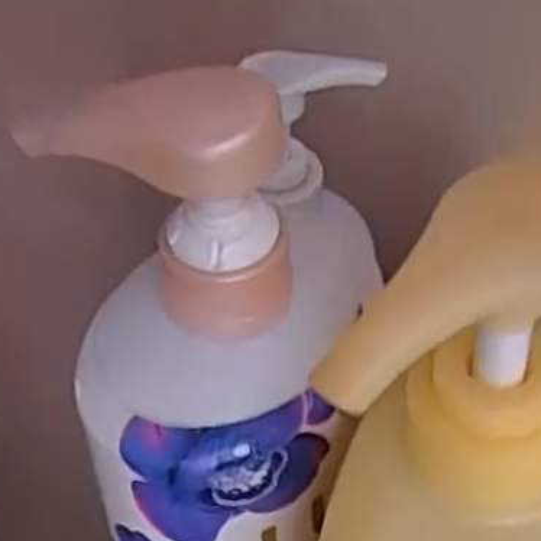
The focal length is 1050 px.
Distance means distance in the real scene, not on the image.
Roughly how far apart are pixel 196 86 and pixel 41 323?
642 millimetres

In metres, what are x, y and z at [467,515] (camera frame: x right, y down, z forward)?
(0.040, 0.050, 0.212)

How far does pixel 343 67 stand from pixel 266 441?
0.12m

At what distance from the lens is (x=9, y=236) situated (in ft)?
2.55

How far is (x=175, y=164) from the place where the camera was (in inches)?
8.61

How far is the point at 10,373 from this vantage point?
916 mm

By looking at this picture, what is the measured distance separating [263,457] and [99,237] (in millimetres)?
483

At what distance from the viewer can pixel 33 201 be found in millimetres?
725

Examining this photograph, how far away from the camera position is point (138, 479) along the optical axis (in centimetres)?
25.0

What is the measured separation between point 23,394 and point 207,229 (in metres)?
0.73

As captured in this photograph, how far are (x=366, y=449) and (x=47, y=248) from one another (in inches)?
22.56

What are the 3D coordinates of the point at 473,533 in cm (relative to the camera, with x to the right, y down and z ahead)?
(4.1, 5.3, 21.0)

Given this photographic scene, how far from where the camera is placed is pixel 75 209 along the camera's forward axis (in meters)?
0.71

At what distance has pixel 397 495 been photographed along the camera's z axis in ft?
0.71

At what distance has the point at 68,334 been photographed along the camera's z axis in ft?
2.77

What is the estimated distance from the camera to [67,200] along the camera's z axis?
699 mm

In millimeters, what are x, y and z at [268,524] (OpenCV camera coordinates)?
(-1, 66, 269)
